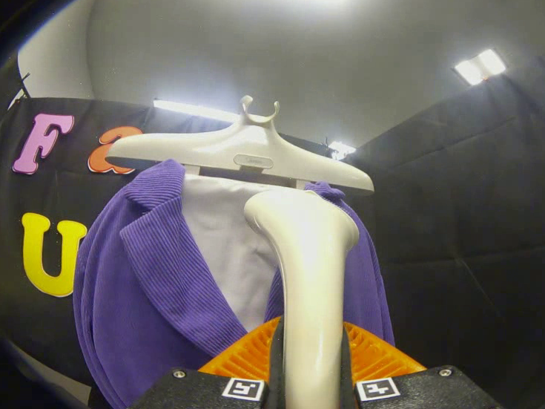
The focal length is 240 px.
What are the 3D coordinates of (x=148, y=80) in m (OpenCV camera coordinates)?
(-1.308, -1.414, 1.909)

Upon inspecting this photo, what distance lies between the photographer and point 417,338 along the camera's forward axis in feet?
1.605

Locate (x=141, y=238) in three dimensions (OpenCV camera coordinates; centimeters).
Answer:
(-11.2, 3.1, 18.3)

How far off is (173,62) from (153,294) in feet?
7.705

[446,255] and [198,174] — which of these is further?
[446,255]

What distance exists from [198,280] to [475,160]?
0.702 meters

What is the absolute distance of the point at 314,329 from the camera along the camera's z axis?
105 millimetres

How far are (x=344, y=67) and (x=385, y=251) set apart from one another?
1.895m

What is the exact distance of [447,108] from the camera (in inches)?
23.39

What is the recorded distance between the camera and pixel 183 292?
177mm

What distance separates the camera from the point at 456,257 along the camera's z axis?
473 millimetres

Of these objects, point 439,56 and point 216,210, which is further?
point 439,56

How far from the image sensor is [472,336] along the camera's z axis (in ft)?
1.132

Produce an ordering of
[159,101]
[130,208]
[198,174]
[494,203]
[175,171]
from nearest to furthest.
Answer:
[130,208] → [175,171] → [198,174] → [494,203] → [159,101]

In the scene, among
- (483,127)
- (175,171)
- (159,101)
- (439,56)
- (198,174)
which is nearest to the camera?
(175,171)

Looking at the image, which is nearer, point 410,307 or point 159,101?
point 410,307

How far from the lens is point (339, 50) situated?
61.37 inches

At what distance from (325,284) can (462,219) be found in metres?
0.584

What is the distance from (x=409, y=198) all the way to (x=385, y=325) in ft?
1.903

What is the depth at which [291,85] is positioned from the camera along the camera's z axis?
2.108 metres

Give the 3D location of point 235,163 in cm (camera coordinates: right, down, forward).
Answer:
(-4.6, -5.6, 28.9)

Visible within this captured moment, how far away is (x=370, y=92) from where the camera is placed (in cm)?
205.5

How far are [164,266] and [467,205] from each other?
66.2 centimetres
